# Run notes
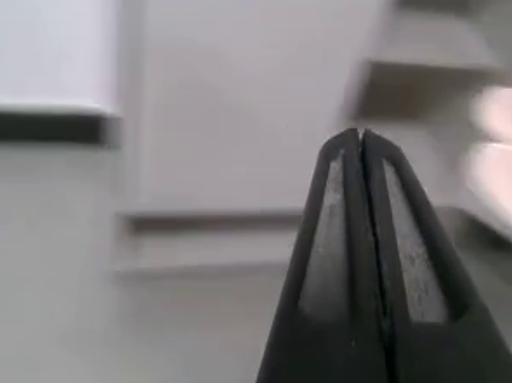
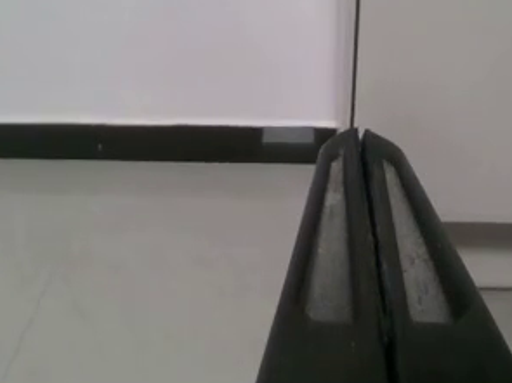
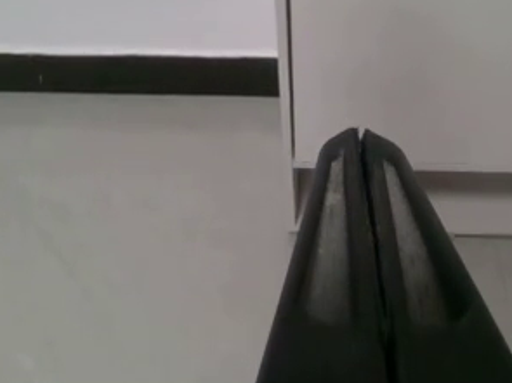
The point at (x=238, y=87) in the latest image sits 87.8 cm from the camera.
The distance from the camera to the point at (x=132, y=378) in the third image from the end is 74.7 cm.
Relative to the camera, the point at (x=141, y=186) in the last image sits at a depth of 80.7 cm.
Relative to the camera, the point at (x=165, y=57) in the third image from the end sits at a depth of 57.0 cm.
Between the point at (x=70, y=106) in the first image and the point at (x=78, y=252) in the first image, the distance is 23.6 cm.
